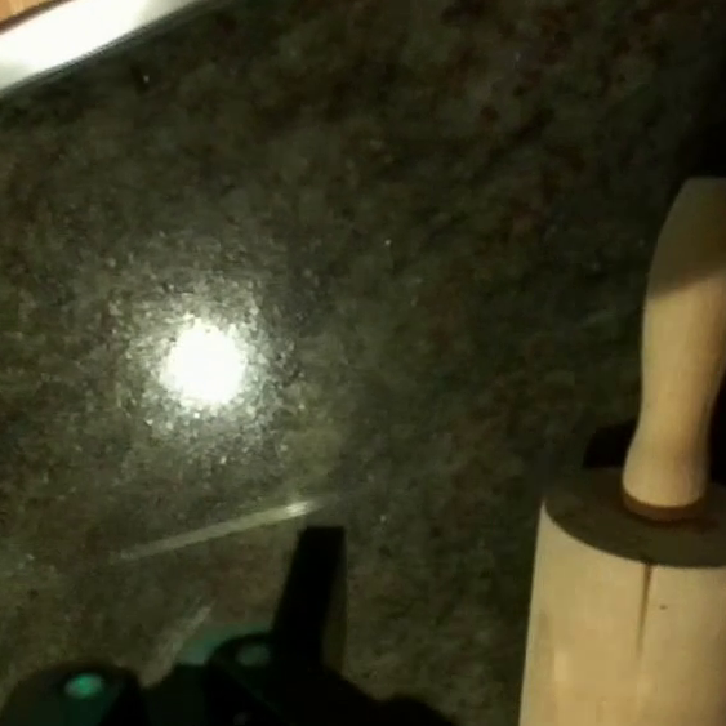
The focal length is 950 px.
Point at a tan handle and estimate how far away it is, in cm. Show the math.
Position in the image: (699, 262)
Endpoints: (666, 519), (709, 178)
Size in the image = √((709 − 666)² + (519 − 178)²) = 344 px
Real size ≈ 9.0 cm
Depth = focal length × real size / size in the image = 950 × 9.0 / 344 = 24.9 cm
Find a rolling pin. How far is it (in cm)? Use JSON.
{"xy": [653, 539], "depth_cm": 24.3}
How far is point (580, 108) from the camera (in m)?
0.250
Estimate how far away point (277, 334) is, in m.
0.288
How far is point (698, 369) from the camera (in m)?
0.244
